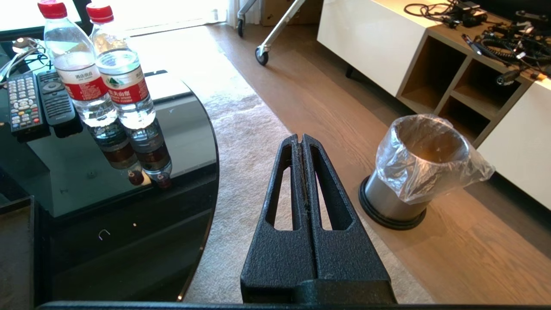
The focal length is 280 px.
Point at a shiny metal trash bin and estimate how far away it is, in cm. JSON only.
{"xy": [413, 172], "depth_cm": 69.1}
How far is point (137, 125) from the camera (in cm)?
48.6
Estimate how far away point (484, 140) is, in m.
0.95
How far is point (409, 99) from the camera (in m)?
1.19
